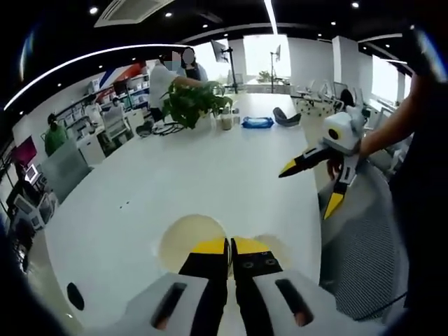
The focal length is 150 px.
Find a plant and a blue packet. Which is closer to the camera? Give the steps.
Plant: pixel (187, 104), depth ≈ 65.0 cm
Blue packet: pixel (249, 122), depth ≈ 79.6 cm
Comparison: 65.0 < 79.6
Answer: plant
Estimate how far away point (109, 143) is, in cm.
215.4
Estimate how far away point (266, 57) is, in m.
4.004
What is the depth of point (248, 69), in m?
4.472
